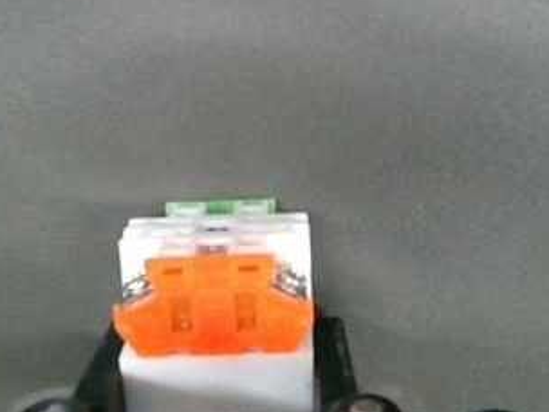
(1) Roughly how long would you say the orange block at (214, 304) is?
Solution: About 37 mm
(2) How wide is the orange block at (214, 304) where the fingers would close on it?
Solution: About 18 mm
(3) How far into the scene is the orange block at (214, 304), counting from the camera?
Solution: About 129 mm
